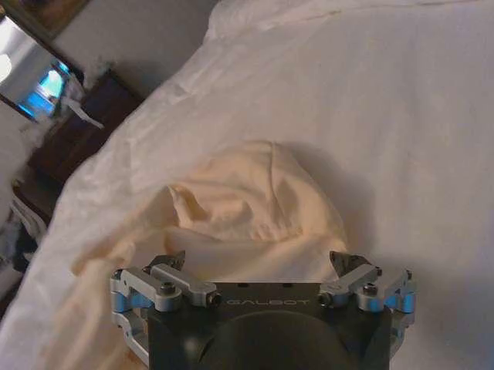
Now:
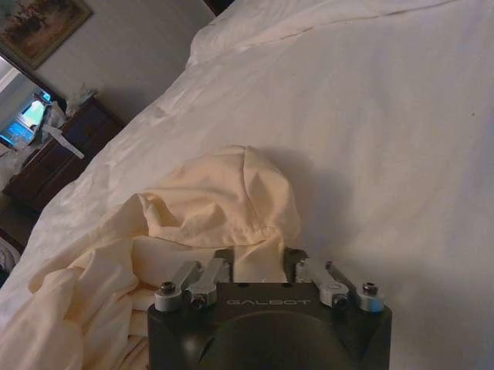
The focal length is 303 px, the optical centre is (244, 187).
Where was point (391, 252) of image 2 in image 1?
[413, 260]
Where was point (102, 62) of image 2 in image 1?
[118, 33]
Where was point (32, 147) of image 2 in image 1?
[53, 120]
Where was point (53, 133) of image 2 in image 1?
[72, 106]
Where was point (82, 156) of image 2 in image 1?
[101, 126]
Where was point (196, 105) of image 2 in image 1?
[217, 88]
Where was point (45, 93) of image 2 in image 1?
[61, 64]
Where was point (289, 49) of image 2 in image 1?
[316, 34]
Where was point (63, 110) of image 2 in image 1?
[81, 83]
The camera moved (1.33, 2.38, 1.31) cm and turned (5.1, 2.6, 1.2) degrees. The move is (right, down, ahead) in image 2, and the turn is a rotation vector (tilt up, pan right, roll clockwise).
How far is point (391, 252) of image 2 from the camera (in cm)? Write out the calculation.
In image 1: (413, 260)
Lens distortion: small
Corrected for the turn = (413, 260) rotated by (-5.1, -2.6, -1.2) degrees = (401, 284)
Shift in y = 284 - 252 = 32 px
Pixels from centre = 284 - 187 = 97 px
Depth = (focal length * move down - pixels from centre * move ahead) / shift = (303 * 2.38 - 97 * 1.31) / 32 = (721.14 - 127.07) / 32 = 594.07 / 32 = 18.6 cm
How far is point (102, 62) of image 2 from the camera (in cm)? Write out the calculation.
In image 1: (118, 33)
Lens distortion: small
Corrected for the turn = (118, 33) rotated by (-5.1, -2.6, -1.2) degrees = (104, 66)
Shift in y = 66 - 62 = 4 px, too small to triangulate
Depth by eye: about 307.9 cm
